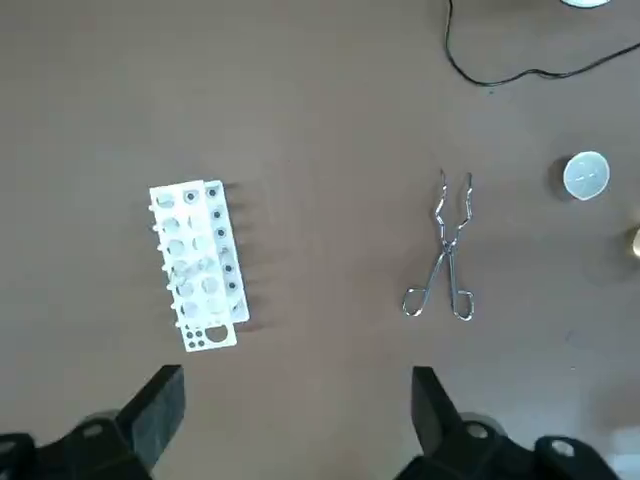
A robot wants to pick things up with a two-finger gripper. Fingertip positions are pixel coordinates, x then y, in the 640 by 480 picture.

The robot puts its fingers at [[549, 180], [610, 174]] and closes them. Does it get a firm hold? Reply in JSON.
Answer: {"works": true}

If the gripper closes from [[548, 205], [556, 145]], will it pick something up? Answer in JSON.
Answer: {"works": false, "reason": "slips"}

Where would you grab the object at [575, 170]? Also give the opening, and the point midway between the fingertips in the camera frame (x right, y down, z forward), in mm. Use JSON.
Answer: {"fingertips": [[576, 205], [583, 145]], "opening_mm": 87, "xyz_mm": [380, -103, 566]}

